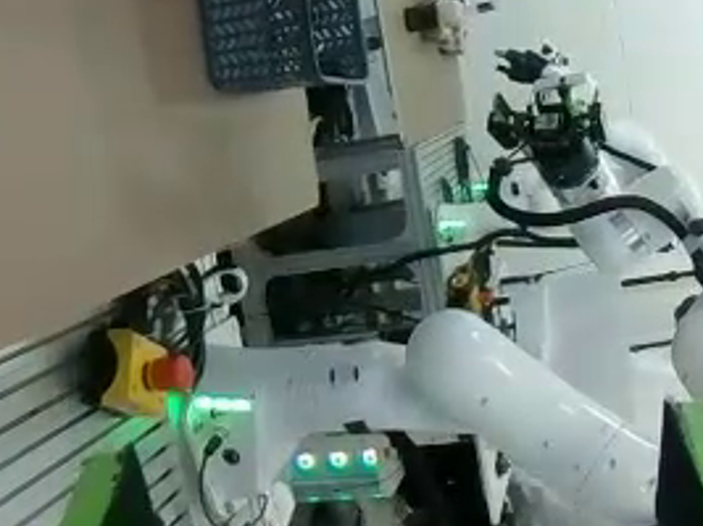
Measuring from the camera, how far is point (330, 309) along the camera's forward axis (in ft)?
11.137

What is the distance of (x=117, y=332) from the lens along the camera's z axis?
0.974 meters

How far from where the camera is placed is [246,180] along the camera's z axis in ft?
3.623

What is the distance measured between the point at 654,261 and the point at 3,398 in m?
0.829

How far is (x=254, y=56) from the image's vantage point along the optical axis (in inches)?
39.97

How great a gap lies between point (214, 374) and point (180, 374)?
20.2cm

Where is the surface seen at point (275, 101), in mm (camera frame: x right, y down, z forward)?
(-100, -209, 1218)

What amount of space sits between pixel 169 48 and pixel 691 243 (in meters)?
0.702

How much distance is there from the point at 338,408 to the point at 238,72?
412 millimetres

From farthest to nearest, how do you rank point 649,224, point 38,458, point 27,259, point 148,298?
point 649,224, point 148,298, point 38,458, point 27,259

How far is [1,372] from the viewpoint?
0.843 m

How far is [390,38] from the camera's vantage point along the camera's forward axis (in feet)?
9.224

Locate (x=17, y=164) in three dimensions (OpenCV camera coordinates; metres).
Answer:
(-0.247, -0.070, 0.671)

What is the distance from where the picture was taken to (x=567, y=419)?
102.6 cm

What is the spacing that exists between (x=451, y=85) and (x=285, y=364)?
2.453 m

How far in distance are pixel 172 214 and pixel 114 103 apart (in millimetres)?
139

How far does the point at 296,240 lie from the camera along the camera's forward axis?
135.69 inches

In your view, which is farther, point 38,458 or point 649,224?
point 649,224

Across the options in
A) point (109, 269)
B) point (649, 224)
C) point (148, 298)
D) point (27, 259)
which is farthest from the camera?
point (649, 224)

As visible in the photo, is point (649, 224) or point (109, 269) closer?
point (109, 269)

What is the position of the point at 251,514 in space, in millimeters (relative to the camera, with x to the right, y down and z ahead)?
(-140, 352, 1293)

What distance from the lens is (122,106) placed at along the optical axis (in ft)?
2.735

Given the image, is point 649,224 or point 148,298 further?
point 649,224
